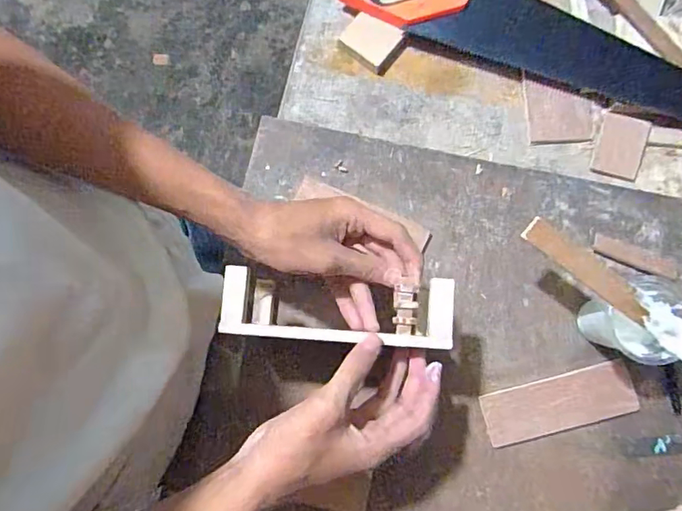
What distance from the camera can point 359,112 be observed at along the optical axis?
60.5 centimetres

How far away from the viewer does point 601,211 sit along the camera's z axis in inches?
20.41

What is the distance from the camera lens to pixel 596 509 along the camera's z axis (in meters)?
0.474

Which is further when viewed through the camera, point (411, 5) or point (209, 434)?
point (411, 5)

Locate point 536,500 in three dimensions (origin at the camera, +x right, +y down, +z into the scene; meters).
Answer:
(0.189, 0.238, 0.478)

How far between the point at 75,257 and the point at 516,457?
1.403ft

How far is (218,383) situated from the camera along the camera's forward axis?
506mm

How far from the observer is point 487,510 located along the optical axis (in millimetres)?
479

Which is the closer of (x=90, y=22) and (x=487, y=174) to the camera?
(x=487, y=174)

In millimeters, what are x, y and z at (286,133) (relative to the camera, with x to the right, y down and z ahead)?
(-61, -136, 550)

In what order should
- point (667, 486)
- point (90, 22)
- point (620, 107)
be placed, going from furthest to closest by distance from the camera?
1. point (90, 22)
2. point (620, 107)
3. point (667, 486)

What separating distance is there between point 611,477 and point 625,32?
0.490m

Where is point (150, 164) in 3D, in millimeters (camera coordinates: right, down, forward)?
(-136, -65, 354)

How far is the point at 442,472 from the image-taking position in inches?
19.14

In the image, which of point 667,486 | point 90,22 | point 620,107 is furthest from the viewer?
point 90,22

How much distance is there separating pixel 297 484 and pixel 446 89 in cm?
47.5

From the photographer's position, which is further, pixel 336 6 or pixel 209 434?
pixel 336 6

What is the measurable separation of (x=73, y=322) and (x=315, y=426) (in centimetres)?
16.8

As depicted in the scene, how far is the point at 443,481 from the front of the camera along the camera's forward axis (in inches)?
19.10

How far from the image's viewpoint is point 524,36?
58.2cm

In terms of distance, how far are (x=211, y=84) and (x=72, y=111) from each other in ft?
4.205

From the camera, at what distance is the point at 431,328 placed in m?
0.385

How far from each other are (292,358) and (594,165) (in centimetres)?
41.1
